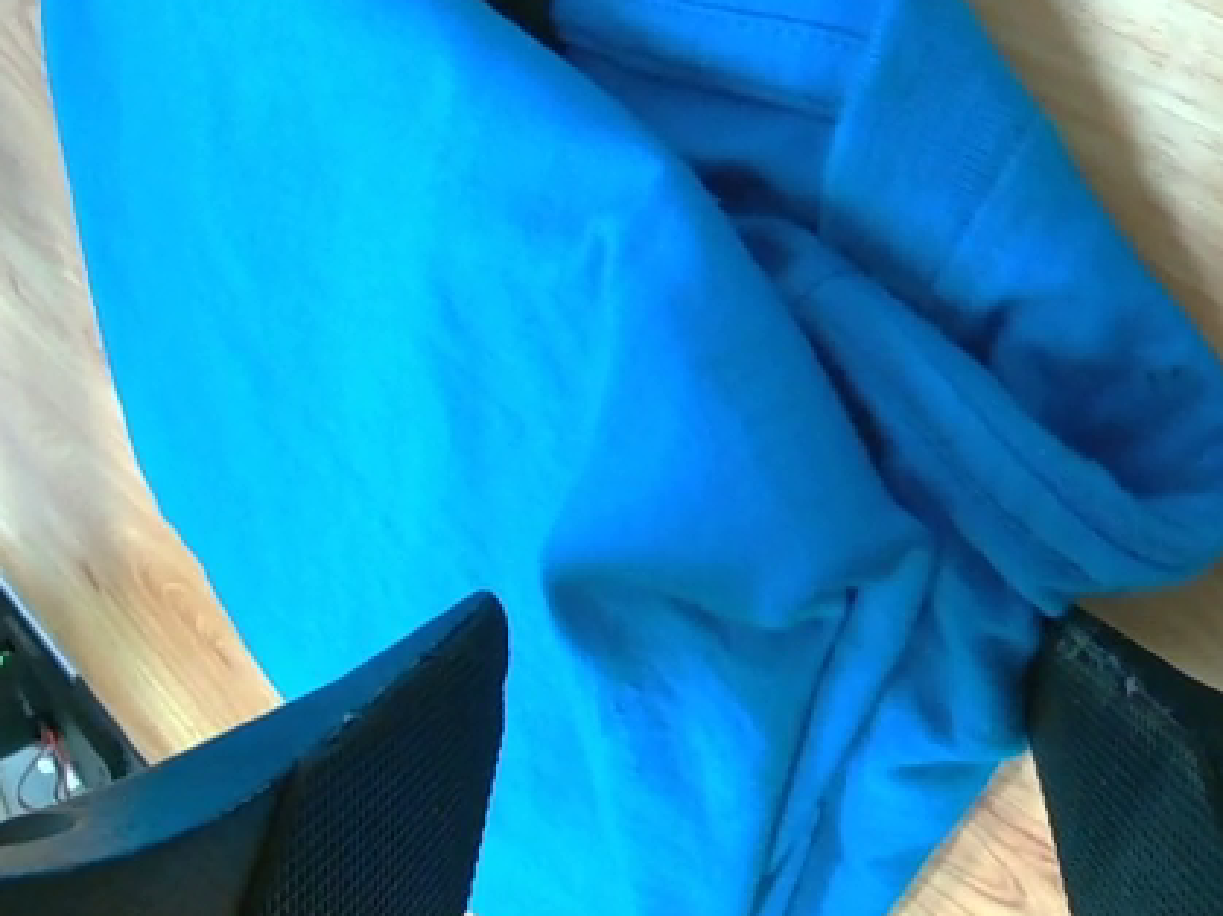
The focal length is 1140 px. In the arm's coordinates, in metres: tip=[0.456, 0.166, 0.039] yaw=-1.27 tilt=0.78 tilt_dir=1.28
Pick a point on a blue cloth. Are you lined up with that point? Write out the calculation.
Blue cloth: at (719, 331)
Going straight down, the gripper lands at: (766, 619)
Gap right in the picture: about -0.002 m
Gap up in the picture: about 0.041 m
Picture right, in the arm's axes = (cos(yaw), sin(yaw)) = (cos(-1.27), sin(-1.27)) = (0.296, -0.955)
Picture up, in the arm's axes = (-sin(yaw), cos(yaw)) = (0.955, 0.296)
Move = gap right * picture right + gap up * picture up = -0.002 * (0.296, -0.955) + 0.041 * (0.955, 0.296) = (0.039, 0.014) m
Goal = tip + move = (0.456, 0.166) + (0.039, 0.014) = (0.495, 0.180) m
Length of the move = sqrt(0.039^2 + 0.014^2) = 0.041 m
Lined up (within 0.02 m)? 0.041 >= 0.02, so no
